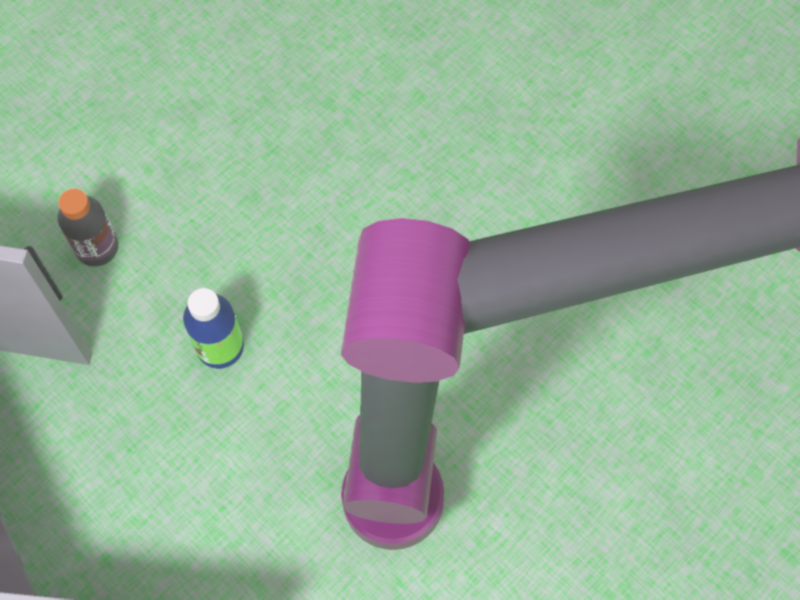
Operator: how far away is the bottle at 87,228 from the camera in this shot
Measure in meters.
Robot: Approx. 1.44 metres.
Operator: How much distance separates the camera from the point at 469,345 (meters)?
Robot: Approx. 1.47 metres.
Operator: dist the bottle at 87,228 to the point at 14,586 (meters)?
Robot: Approx. 0.38 metres.
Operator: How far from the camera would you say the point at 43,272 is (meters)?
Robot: Approx. 1.35 metres.
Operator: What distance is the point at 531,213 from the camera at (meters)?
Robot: Approx. 1.53 metres.
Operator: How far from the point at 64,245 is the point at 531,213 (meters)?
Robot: Approx. 0.53 metres.
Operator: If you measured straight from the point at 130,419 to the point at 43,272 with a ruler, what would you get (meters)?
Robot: Approx. 0.19 metres.
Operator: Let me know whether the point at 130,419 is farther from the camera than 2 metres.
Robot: No.
